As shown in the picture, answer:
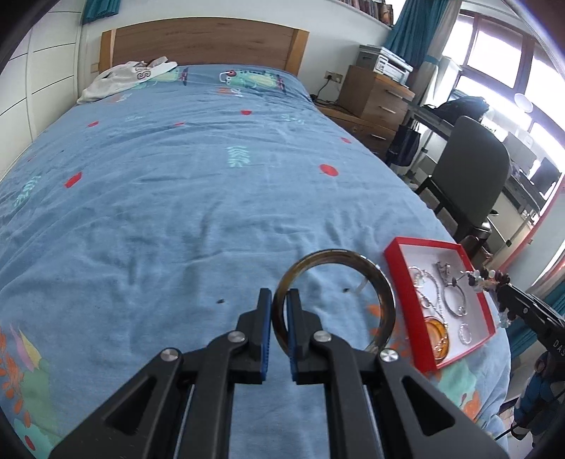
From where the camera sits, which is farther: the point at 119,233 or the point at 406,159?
the point at 406,159

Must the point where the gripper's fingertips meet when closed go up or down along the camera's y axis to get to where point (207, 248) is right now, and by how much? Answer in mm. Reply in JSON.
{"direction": "up", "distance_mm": 22}

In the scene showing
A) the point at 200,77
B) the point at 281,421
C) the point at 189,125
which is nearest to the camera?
the point at 281,421

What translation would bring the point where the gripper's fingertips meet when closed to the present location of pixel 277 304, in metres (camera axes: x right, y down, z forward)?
(-0.001, 0.002, -0.018)

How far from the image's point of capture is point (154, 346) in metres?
0.166

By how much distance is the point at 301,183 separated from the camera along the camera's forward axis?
1.310 ft

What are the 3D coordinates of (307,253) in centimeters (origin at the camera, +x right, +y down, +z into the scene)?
(3.5, 2.1, 27.8)

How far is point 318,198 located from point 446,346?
331 mm

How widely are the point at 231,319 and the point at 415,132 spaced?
1.825 metres

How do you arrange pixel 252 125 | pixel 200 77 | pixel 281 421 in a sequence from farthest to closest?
pixel 200 77 > pixel 252 125 > pixel 281 421

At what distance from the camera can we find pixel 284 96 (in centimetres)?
100.2

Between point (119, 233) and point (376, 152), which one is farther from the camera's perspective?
point (376, 152)

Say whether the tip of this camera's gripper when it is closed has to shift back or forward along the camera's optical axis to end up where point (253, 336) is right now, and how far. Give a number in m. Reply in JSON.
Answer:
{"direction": "back", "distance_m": 0.051}

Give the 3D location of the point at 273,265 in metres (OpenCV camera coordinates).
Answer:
(-0.008, 0.033, 0.255)

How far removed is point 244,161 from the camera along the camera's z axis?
1.332ft

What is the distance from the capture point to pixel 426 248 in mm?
326

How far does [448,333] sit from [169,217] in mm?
453

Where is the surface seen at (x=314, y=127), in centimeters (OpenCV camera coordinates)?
(12.3, -38.4, 68.6)

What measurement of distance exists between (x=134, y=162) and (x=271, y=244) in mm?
311

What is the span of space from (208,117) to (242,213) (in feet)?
1.433

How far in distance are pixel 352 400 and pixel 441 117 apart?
1605mm

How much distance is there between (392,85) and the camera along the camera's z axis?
121.1 centimetres

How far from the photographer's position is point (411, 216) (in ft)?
1.361

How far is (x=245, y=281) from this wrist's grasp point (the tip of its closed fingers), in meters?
0.109

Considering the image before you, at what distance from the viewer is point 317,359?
0.070 m

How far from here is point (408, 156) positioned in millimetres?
1473

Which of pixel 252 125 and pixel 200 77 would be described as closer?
pixel 252 125
